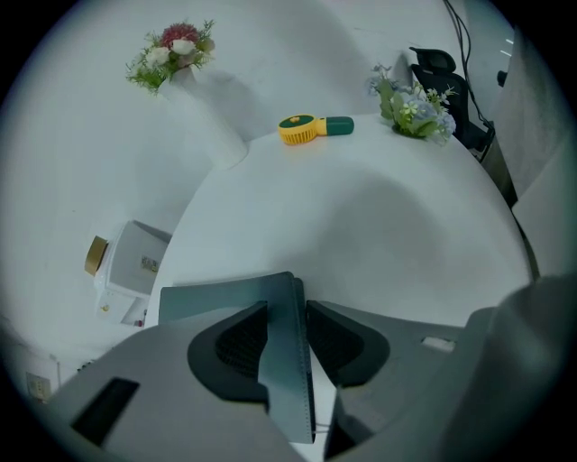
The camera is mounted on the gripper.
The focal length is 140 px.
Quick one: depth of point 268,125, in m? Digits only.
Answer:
0.404
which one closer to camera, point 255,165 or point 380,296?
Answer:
point 380,296
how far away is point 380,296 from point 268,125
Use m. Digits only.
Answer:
0.547
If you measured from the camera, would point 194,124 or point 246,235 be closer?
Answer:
point 246,235
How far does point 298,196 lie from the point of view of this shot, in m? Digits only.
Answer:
0.178
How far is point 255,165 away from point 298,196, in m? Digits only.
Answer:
0.152
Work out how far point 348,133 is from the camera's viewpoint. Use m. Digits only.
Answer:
0.209
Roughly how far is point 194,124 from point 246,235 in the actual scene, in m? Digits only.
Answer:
0.268
